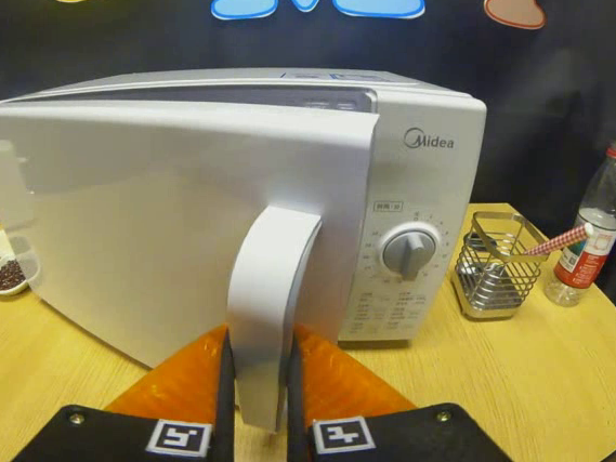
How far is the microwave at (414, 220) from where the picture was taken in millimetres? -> 218 mm
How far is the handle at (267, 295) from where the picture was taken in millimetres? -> 108 mm
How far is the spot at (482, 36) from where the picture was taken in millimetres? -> 454 mm
